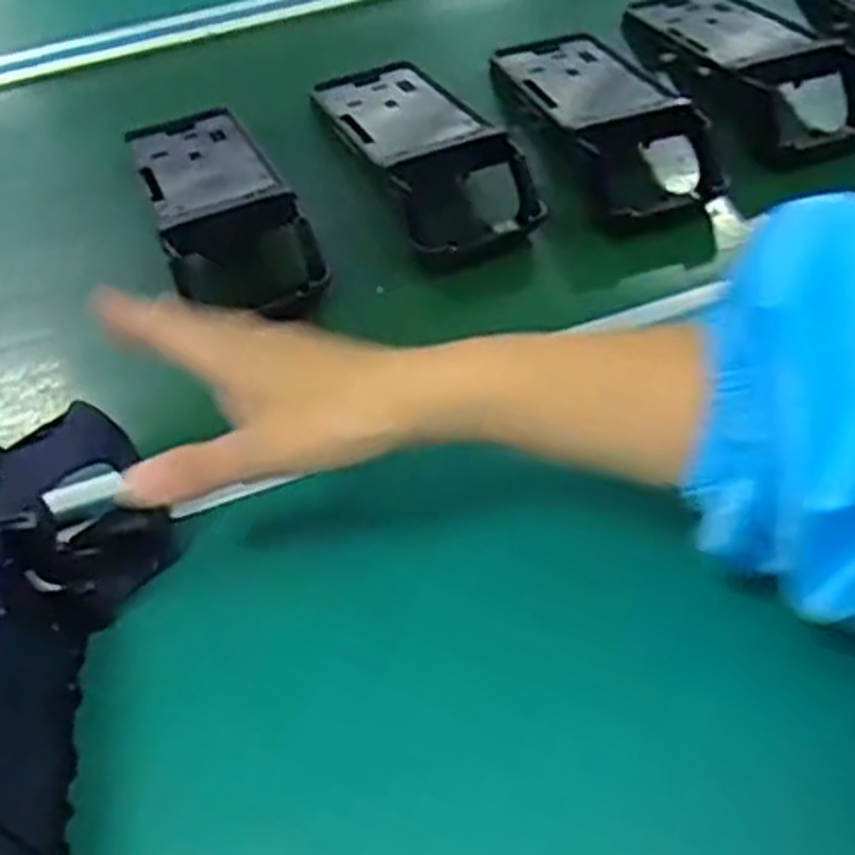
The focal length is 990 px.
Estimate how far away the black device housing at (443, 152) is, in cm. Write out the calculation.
Opposite edges: (375, 67), (501, 253)
Real size: about 14.8 cm
Apparent size = sqrt((501 - 375)^2 + (253 - 67)^2) = 225 px
Depth = focal length * real size / apparent size = 990 * 14.8 / 225 = 65.1 cm
